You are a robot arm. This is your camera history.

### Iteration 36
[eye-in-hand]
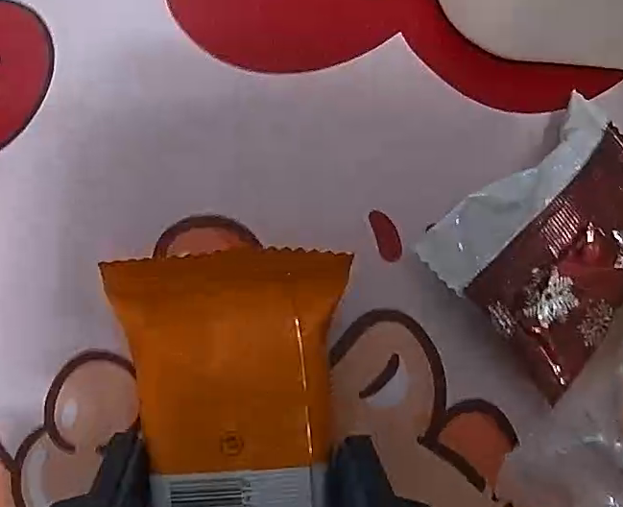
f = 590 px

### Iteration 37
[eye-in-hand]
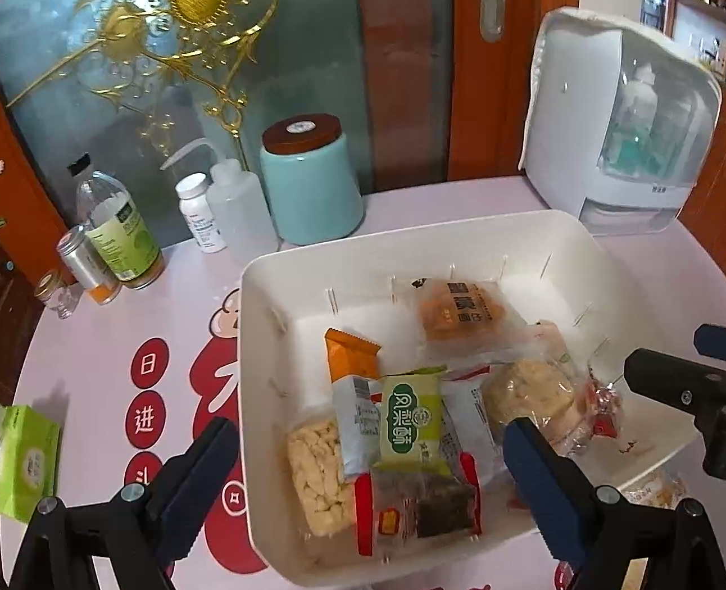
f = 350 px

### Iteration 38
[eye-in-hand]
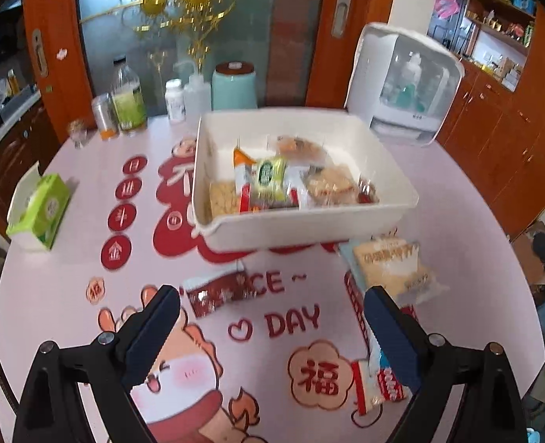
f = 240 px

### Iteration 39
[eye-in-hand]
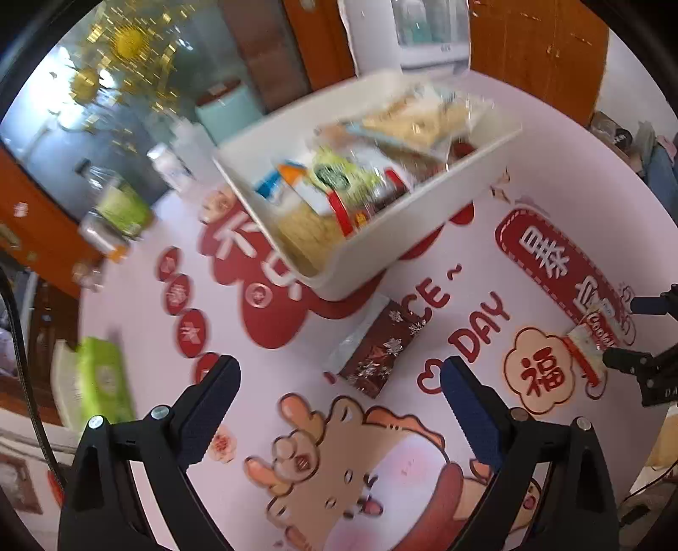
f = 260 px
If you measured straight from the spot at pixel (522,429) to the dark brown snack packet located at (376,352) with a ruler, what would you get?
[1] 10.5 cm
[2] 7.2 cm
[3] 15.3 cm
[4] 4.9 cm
[3]

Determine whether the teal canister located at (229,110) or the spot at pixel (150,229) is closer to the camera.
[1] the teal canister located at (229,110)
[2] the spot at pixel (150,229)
[1]

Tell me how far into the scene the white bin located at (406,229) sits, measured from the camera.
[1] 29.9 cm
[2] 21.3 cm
[2]

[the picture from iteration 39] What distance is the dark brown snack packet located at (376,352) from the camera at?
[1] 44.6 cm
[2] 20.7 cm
[2]

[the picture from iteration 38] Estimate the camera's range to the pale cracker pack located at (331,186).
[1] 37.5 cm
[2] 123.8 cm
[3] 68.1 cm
[1]

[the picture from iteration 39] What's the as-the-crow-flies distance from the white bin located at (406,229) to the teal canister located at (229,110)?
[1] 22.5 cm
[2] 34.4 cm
[2]

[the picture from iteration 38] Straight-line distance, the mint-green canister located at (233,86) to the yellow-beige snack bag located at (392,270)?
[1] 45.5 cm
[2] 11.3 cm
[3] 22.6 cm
[1]

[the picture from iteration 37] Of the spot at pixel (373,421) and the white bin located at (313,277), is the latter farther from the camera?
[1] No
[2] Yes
[2]

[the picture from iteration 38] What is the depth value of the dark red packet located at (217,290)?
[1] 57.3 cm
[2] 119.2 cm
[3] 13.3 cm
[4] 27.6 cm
[4]

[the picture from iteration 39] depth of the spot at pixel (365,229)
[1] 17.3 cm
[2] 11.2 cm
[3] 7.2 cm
[1]

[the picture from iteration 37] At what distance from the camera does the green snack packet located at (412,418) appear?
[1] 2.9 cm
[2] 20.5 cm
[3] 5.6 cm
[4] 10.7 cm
[2]

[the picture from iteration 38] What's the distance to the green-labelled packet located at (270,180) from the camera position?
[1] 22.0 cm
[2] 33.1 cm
[2]

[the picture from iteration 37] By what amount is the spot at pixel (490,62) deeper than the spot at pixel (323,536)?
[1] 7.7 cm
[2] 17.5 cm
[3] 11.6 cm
[2]

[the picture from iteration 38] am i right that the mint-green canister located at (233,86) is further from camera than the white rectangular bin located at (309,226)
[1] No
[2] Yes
[2]

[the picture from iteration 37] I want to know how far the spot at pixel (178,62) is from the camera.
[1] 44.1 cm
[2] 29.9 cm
[2]

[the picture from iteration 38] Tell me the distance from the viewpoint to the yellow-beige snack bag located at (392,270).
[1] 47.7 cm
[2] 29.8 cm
[2]

